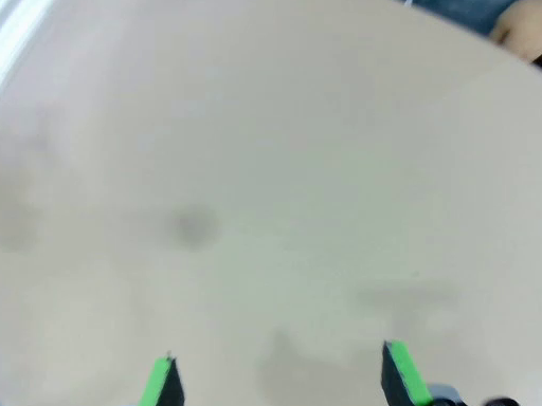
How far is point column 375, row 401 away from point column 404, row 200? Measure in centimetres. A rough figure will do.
Approximately 16 centimetres.

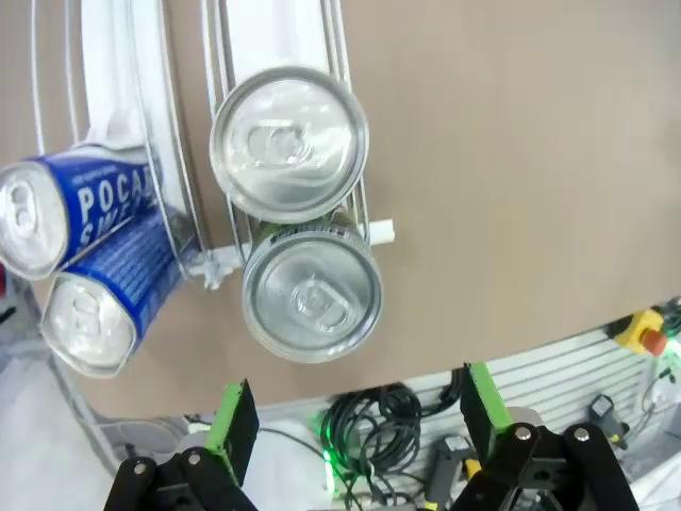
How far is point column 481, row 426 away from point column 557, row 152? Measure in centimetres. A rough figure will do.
Approximately 27 centimetres.

